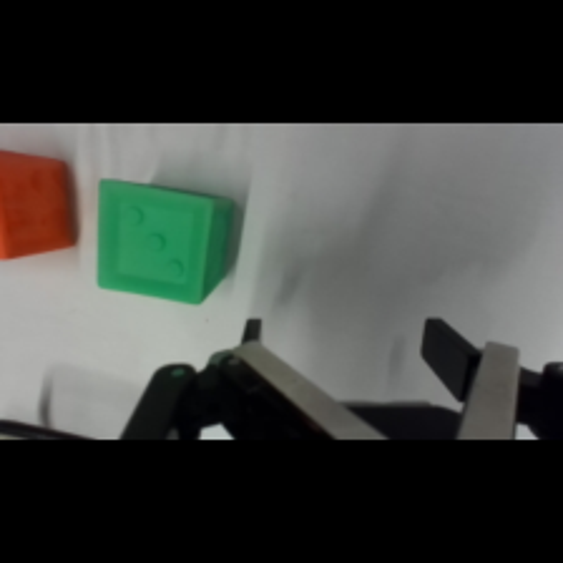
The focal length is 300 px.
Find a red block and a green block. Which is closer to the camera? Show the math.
Red block: pixel (36, 204), depth ~ 16.7 cm
Green block: pixel (164, 240), depth ~ 14.5 cm
Depths: 14.5 < 16.7
Closer: green block
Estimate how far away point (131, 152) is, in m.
0.18
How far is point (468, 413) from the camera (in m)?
0.08
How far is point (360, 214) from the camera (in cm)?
18.7
